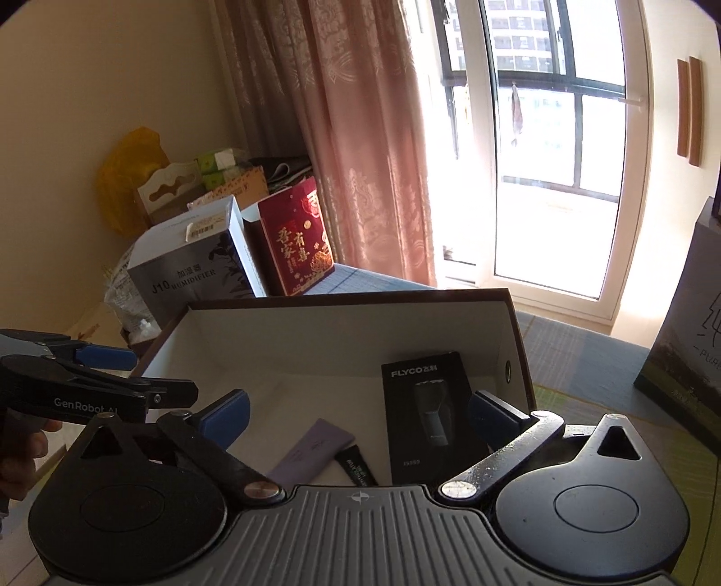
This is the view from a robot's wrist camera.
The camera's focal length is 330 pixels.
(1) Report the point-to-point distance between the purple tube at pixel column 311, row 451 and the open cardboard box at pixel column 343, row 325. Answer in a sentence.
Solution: The distance separating the purple tube at pixel column 311, row 451 and the open cardboard box at pixel column 343, row 325 is roughly 12.6 cm.
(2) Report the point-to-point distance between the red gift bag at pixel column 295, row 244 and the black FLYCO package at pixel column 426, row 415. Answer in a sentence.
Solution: The distance separating the red gift bag at pixel column 295, row 244 and the black FLYCO package at pixel column 426, row 415 is roughly 31.6 cm.
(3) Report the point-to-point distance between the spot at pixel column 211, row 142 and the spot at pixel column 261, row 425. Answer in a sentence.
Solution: The distance separating the spot at pixel column 211, row 142 and the spot at pixel column 261, row 425 is roughly 182.0 cm.
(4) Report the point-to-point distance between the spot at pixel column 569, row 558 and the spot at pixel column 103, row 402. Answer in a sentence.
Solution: The distance separating the spot at pixel column 569, row 558 and the spot at pixel column 103, row 402 is roughly 18.4 cm.
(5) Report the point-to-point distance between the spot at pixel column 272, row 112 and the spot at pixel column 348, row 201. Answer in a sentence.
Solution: The distance separating the spot at pixel column 272, row 112 and the spot at pixel column 348, row 201 is roughly 67.0 cm.
